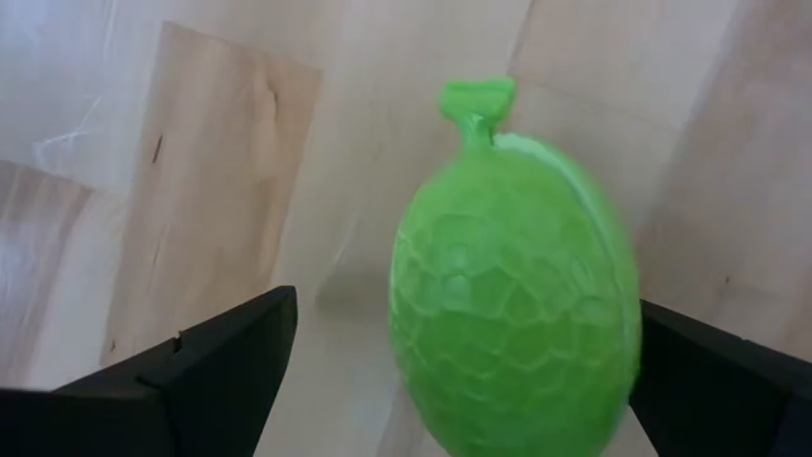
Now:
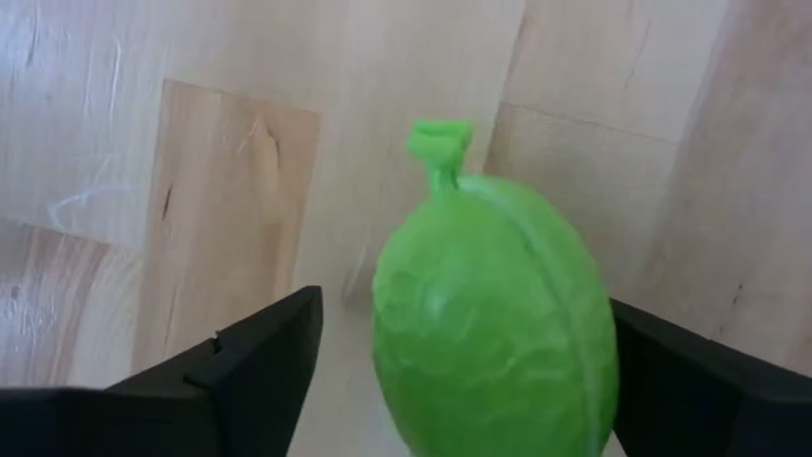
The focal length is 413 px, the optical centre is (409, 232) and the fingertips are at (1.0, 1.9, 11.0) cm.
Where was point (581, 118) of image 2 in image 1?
[586, 98]
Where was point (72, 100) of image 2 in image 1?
[67, 36]
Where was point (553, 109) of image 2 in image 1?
[559, 88]
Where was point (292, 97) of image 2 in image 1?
[294, 51]
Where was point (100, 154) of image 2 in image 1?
[92, 93]
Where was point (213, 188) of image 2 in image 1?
[207, 137]
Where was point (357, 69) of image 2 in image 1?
[361, 29]
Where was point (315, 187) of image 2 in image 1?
[311, 146]
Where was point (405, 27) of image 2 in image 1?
out of view
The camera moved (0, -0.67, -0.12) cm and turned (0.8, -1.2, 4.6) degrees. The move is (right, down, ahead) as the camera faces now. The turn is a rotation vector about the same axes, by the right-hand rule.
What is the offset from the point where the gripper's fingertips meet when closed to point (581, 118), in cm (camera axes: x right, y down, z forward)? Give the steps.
In image 1: (586, 98)
Lens distortion: small
Without the rotation = (586, 98) rotated by (-0.8, 1.2, -4.6) degrees = (584, 89)
Disparity in y = 89 - 118 = -29 px
Pixels from centre = 89 - 232 = -143 px
Depth = (focal length * move down - pixels from centre * move ahead) / disparity = (413 * (-0.67) - (-143) * (-0.12)) / (-29) = (-276.71 - 17.16) / (-29) = -293.87 / (-29) = 10.1 cm
Right of the camera = (x - centre x) * depth / focal length = (581 - 409) * 10.1 / 413 = 4.2 cm
Down from the camera = (y - centre y) * depth / focal length = (118 - 232) * 10.1 / 413 = -2.8 cm
Offset = (right, down, depth) - fingertips = (4.2, -2.8, 10.1) - (1.0, 1.9, 11.0) = (3.2, -4.7, -0.9) cm
Is that point where the fingertips would close? no
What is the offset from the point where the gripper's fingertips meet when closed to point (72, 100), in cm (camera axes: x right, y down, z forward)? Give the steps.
In image 1: (67, 36)
Lens distortion: small
Without the rotation = (67, 36) rotated by (-0.8, 1.2, -4.6) degrees = (69, 73)
Disparity in y = 73 - 100 = -27 px
Pixels from centre = 73 - 232 = -159 px
Depth = (focal length * move down - pixels from centre * move ahead) / disparity = (413 * (-0.67) - (-159) * (-0.12)) / (-27) = (-276.71 - 19.08) / (-27) = -295.79 / (-27) = 11.0 cm
Right of the camera ≈ -9.1 cm
Down from the camera ≈ -3.6 cm
Offset = (right, down, depth) - fingertips = (-9.1, -3.6, 11.0) - (1.0, 1.9, 11.0) = (-10.1, -5.5, 0.0) cm
Is that point where the fingertips would close? no
